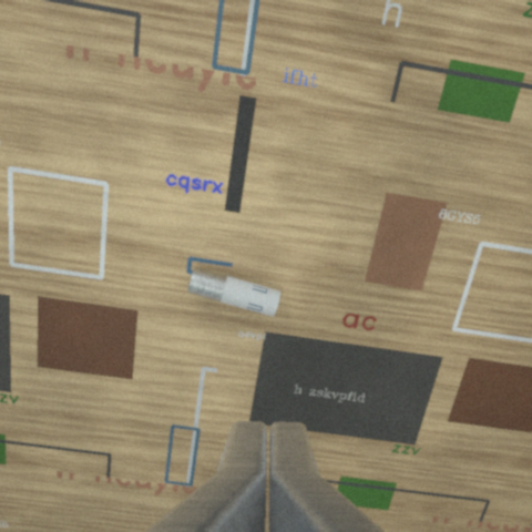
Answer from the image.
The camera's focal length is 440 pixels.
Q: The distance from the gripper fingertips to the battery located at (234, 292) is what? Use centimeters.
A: 22.6 cm.
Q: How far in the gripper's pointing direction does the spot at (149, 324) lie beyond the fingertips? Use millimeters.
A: 241 mm.
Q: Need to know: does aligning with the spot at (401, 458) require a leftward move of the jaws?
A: No.
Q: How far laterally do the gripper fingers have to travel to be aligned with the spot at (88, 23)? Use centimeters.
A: 12.4 cm left.
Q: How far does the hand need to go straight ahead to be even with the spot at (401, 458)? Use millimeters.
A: 249 mm.
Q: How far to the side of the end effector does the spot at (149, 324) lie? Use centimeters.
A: 10.1 cm left.
